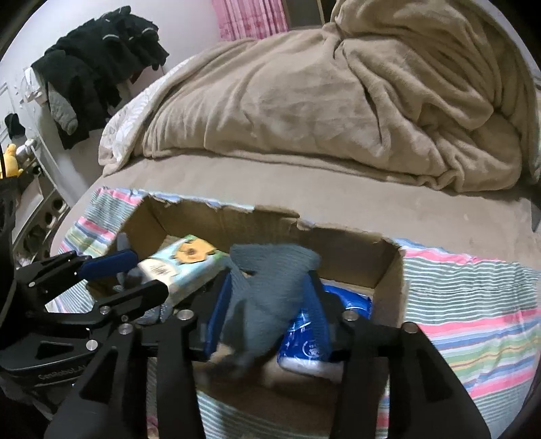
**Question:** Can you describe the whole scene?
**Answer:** An open cardboard box sits on a striped, multicoloured cloth, with a grey cloth, a blue package and a pale green and white package inside it. Black gripper fingers reach over the box from the bottom of the view, and a black mechanical part is on the left. Behind the box is a bunched-up beige blanket, with dark clothing hanging in the background at the upper left.

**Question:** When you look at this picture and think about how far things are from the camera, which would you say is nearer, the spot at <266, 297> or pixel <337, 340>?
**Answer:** pixel <337, 340>

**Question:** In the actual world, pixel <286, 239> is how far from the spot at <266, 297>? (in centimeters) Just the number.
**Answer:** 4.9

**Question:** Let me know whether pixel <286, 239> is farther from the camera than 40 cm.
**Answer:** No.

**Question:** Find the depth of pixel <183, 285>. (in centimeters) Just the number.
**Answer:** 14.7

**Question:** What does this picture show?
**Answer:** A robot gripper reaches into an open cardboard box holding a grey cloth and a few packaged items, on a bed or similar soft surface.

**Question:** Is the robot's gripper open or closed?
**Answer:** It is open.

